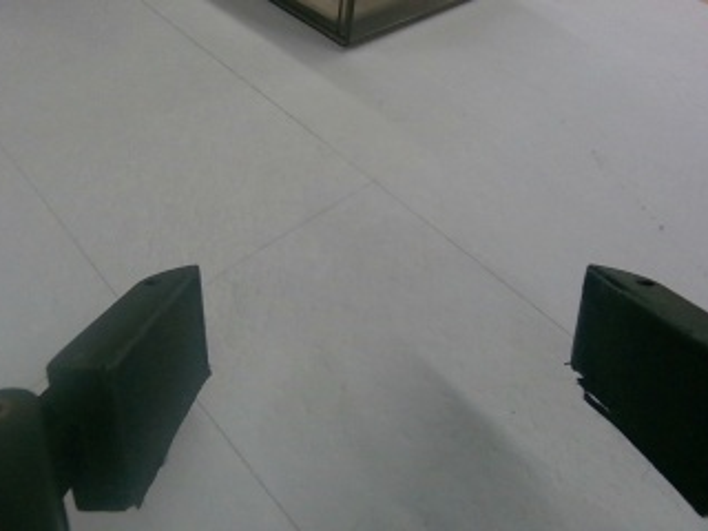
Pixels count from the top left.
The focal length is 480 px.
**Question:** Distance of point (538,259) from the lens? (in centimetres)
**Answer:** 16 centimetres or so.

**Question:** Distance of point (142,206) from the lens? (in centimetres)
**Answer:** 16 centimetres or so.

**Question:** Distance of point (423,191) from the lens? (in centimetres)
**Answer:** 18 centimetres or so.

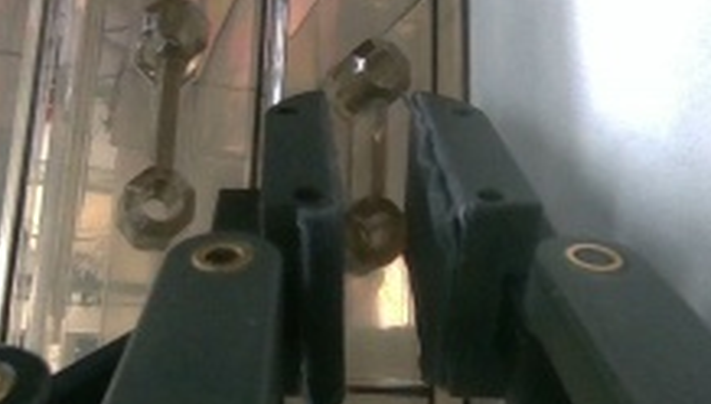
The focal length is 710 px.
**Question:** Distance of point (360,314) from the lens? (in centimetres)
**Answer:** 10 centimetres or so.

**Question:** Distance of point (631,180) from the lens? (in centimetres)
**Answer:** 9 centimetres or so.

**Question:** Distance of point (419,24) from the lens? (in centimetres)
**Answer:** 11 centimetres or so.

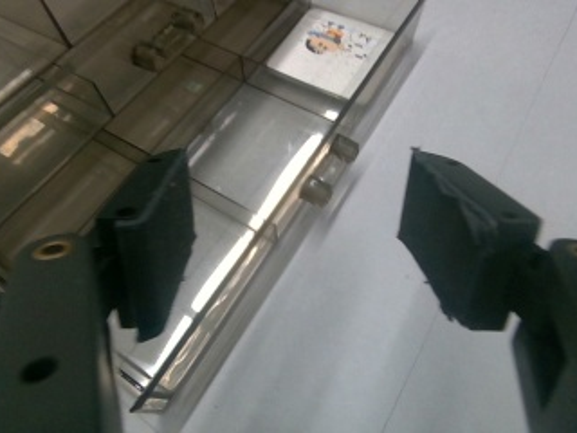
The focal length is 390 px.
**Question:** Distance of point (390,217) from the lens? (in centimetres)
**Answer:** 17 centimetres or so.

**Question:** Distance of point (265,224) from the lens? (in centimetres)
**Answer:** 17 centimetres or so.

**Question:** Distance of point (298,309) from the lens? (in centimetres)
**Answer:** 15 centimetres or so.

